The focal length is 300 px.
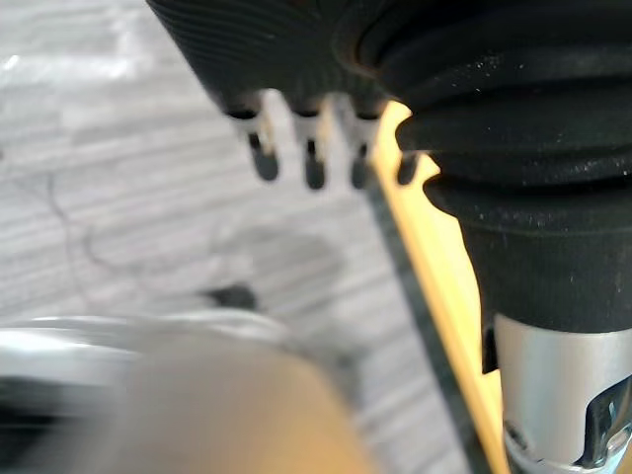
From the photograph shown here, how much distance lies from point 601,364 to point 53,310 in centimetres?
61.9

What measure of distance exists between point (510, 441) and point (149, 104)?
2.252ft

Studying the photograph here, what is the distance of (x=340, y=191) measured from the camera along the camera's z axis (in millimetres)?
637

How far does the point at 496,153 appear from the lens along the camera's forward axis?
0.203 ft

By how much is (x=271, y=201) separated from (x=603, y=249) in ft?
1.83

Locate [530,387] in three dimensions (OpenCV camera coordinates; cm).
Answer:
(6.3, 4.3, 9.2)

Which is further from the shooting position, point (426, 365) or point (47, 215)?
point (426, 365)

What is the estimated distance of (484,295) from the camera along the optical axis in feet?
0.30

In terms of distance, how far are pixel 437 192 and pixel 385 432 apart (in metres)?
0.62

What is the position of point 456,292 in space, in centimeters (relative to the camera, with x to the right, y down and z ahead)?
(19.3, 6.9, 44.1)

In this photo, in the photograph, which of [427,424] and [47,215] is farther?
[427,424]

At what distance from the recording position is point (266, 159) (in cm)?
17.3

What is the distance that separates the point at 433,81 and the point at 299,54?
3.7cm

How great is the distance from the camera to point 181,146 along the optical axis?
22.02 inches

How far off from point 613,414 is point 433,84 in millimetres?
104

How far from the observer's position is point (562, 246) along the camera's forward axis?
65 mm

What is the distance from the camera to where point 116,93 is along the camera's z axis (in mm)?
545

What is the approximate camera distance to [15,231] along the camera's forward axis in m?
0.46

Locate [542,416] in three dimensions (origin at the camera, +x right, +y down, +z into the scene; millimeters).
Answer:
(68, 53, 94)

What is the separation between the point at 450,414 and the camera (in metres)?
0.63
